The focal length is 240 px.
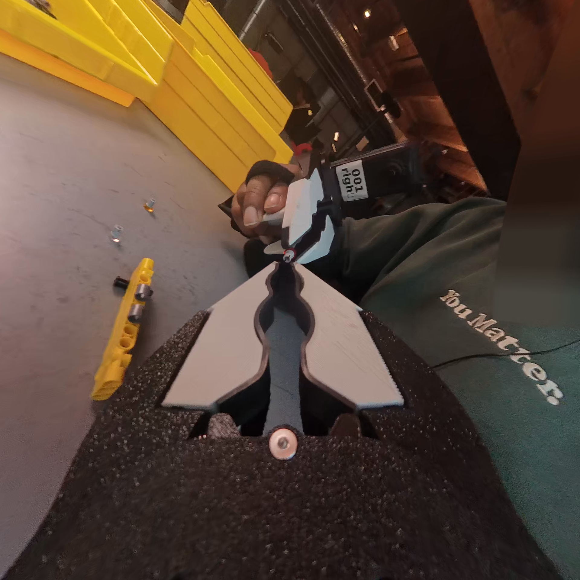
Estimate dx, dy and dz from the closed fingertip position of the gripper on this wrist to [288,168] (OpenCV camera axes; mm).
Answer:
(-1, -101, 78)

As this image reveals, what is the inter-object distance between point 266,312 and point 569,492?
21.5 cm

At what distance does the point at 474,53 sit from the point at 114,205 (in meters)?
4.319

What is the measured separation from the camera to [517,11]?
2579 mm

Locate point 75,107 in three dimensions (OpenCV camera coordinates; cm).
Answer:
(-22.1, -18.8, 25.1)

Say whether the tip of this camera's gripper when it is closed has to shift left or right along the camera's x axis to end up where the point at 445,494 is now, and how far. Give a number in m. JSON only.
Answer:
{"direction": "right", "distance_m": 0.029}

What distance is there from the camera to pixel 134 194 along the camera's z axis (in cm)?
23.6

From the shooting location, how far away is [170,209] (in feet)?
0.865

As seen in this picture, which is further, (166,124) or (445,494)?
(166,124)

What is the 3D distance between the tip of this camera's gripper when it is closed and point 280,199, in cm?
6.8

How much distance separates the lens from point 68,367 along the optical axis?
0.122 m

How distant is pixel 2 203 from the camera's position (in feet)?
0.478

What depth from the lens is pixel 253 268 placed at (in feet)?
0.976

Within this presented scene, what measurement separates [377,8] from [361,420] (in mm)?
6281

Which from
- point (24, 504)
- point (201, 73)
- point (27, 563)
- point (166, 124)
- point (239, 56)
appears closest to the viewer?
point (27, 563)

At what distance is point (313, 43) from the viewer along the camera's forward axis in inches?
175.41

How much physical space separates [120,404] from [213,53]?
0.754m

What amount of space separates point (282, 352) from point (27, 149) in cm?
26.2

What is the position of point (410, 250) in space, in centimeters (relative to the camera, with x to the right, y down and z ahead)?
(17.4, -5.6, 35.1)

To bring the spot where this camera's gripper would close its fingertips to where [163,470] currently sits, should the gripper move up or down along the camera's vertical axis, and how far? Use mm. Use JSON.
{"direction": "down", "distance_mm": 50}

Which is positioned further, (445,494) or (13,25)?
(13,25)

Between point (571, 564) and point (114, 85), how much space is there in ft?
1.818

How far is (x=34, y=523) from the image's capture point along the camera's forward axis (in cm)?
8.9

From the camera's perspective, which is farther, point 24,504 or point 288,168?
point 288,168

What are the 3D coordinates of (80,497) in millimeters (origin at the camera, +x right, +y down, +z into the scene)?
(-41, 40, 47)

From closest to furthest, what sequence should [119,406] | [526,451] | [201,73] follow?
[119,406] → [526,451] → [201,73]

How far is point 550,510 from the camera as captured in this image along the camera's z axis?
0.481 feet
